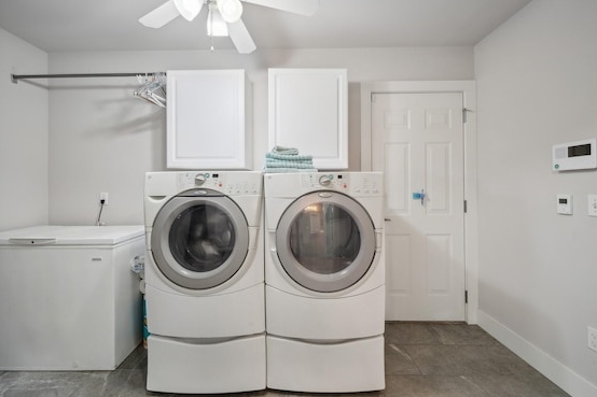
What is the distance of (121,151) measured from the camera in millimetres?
2435

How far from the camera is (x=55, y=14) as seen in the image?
187cm

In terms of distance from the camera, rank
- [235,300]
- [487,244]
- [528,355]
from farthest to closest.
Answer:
[487,244], [528,355], [235,300]

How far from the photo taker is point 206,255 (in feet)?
5.34

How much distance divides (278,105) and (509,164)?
70.0 inches

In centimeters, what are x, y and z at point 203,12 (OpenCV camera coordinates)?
(-67, -130, 187)

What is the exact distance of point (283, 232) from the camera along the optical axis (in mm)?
1573

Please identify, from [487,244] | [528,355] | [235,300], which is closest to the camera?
[235,300]

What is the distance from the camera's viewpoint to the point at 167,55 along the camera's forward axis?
2430mm

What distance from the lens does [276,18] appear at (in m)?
1.99

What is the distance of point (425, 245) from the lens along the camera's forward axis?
97.8 inches

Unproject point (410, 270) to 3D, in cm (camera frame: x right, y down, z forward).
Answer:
(97, 63, 249)

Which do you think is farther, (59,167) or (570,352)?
(59,167)

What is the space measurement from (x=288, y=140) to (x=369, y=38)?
111 centimetres

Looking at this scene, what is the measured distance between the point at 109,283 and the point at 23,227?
1.19m

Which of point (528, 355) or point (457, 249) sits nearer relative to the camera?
point (528, 355)

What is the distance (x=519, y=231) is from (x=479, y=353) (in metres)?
0.91

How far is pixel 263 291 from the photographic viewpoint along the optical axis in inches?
63.8

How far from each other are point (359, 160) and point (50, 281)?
7.89 ft

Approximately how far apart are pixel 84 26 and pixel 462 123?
3.15 meters

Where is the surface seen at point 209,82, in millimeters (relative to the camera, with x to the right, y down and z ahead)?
(-696, -911, 2120)

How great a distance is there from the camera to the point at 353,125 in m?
2.47

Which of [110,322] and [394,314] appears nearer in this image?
[110,322]
